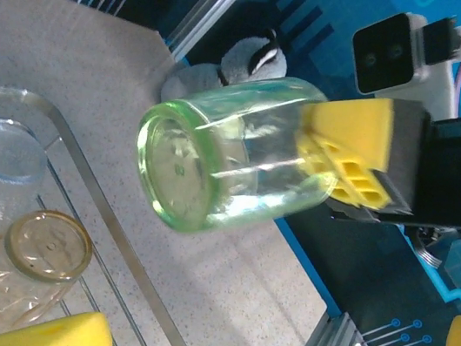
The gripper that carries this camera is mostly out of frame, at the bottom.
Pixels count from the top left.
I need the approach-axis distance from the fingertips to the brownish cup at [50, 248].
4.9 in ahead.
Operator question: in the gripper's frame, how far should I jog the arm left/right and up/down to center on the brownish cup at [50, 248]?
You'd move 6.2 in left and 2.3 in down.
